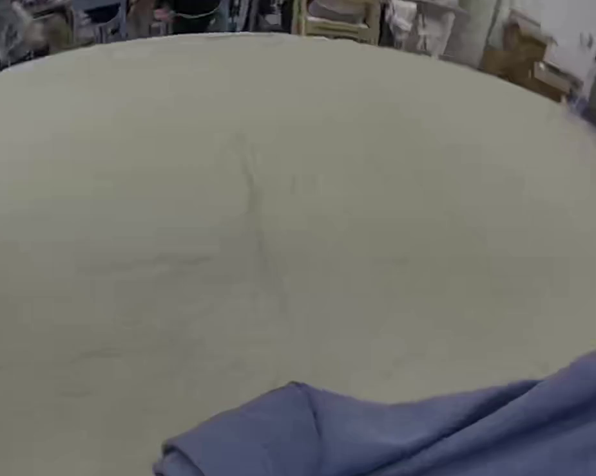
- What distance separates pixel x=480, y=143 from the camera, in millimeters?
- About 478 mm
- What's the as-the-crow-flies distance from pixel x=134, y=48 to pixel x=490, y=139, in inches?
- About 34.7 in
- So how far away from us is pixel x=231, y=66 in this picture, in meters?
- About 0.650 m
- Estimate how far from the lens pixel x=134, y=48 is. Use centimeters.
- About 87.5 cm
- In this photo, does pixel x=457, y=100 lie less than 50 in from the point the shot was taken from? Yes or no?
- Yes
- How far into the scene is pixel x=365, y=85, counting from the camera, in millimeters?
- About 615 mm
